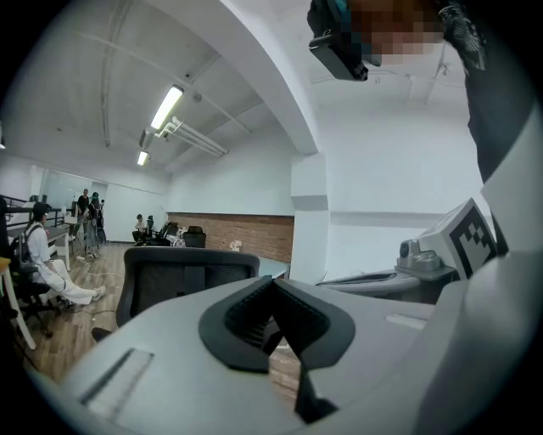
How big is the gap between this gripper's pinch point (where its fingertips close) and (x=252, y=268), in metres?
0.183

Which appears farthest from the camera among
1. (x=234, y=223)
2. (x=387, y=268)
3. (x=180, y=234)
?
(x=180, y=234)

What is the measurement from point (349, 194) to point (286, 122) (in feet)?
3.537

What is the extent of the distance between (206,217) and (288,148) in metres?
2.440

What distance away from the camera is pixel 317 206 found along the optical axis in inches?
56.38

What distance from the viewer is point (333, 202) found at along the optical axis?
4.913ft

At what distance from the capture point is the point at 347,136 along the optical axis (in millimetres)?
1448

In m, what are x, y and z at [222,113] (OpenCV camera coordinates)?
(-0.959, -2.014, 2.016)

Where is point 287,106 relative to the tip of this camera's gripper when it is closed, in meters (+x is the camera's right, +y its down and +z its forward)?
(0.111, -0.905, 0.701)

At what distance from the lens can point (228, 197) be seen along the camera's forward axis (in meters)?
2.415

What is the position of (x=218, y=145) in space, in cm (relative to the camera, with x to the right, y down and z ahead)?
(-113.6, -150.8, 241.4)

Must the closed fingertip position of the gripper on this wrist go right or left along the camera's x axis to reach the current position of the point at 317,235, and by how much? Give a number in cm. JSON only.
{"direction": "right", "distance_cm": 52.7}

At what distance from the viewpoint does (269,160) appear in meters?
2.011

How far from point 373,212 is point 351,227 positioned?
0.313 m

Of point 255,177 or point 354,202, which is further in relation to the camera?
point 255,177

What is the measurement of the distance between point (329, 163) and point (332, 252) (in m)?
1.165

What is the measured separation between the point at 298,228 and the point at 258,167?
4.137ft

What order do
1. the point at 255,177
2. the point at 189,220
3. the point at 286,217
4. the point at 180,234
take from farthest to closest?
the point at 189,220 → the point at 180,234 → the point at 255,177 → the point at 286,217

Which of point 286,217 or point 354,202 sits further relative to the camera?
point 286,217

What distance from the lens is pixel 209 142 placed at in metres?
2.252

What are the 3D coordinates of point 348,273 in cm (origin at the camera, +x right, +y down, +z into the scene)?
(93.0, 69.1, 135.1)

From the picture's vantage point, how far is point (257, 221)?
2146 millimetres

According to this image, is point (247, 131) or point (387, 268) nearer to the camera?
point (387, 268)

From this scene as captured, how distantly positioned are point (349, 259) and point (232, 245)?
1814 millimetres

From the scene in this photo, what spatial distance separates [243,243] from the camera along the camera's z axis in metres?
2.260

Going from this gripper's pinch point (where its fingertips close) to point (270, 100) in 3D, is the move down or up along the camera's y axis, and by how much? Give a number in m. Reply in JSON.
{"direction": "up", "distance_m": 0.918}

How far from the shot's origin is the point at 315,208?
1470 mm
